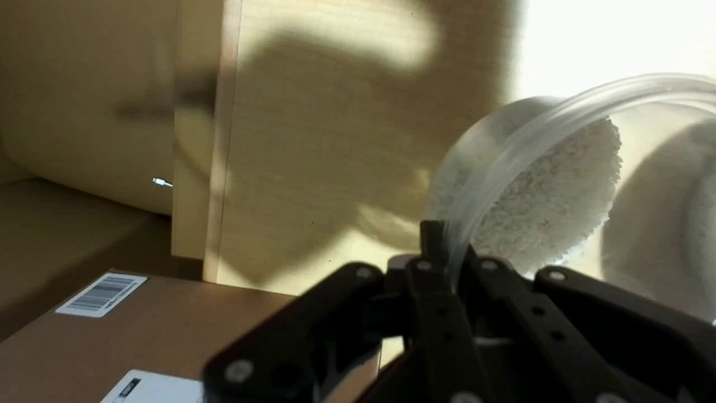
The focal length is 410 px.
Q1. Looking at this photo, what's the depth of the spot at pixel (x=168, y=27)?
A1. Approximately 68.5cm.

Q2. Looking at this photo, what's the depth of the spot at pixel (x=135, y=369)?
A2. Approximately 34.0cm.

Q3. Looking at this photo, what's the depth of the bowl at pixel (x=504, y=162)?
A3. Approximately 13.9cm.

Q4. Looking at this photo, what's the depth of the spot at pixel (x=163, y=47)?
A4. Approximately 69.8cm.

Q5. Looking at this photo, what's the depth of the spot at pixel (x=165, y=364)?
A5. Approximately 34.9cm.

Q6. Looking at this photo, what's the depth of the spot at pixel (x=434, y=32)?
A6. Approximately 33.3cm.

